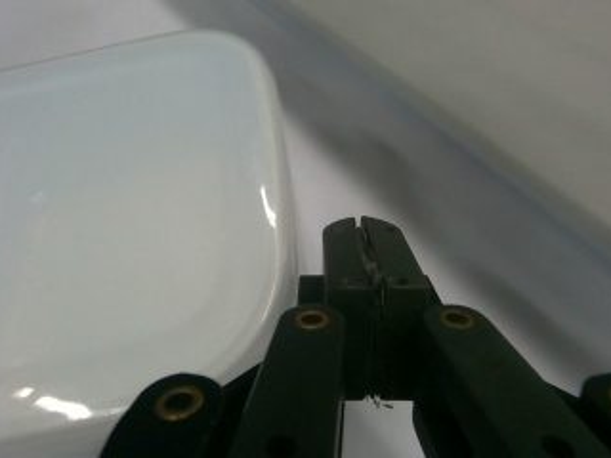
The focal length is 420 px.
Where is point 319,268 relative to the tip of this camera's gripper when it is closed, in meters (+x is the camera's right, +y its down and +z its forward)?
(-0.008, 0.006, 0.038)

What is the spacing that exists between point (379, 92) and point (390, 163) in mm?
42

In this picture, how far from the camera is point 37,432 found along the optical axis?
0.117 m

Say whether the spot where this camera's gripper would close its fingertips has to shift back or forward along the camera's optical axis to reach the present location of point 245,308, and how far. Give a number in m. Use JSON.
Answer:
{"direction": "forward", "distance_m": 0.028}

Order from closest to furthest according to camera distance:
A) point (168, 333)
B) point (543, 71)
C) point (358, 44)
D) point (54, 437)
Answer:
point (54, 437) < point (168, 333) < point (543, 71) < point (358, 44)

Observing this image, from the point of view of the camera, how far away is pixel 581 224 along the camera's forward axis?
13.6cm

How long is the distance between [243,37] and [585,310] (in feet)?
0.676

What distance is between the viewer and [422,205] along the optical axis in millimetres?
160

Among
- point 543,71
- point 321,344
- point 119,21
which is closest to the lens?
point 321,344

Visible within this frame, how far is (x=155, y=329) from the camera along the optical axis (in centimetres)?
14.2

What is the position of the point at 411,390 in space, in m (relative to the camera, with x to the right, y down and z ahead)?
(0.021, 0.032, 0.080)

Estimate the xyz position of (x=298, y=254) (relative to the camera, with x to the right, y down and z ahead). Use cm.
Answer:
(-0.2, 1.0, 15.7)

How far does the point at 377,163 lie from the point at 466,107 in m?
0.041

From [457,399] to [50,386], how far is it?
0.125 m

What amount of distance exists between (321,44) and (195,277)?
0.134 metres

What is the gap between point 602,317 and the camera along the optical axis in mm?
130

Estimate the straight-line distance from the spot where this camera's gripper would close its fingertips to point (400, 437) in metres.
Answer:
0.057

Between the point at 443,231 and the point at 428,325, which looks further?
the point at 443,231

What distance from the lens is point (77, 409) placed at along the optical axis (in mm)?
121

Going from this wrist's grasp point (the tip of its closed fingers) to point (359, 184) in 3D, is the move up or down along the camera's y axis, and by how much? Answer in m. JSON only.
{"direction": "up", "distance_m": 0.027}

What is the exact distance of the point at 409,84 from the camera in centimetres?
17.3

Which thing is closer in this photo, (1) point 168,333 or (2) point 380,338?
(2) point 380,338

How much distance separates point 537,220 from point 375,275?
0.098 m

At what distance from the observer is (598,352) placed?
12.5 centimetres

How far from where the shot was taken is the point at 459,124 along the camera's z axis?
16.0 centimetres

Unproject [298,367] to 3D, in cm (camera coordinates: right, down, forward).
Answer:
(-0.1, 2.1, 6.2)

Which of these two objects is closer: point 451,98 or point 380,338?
point 380,338
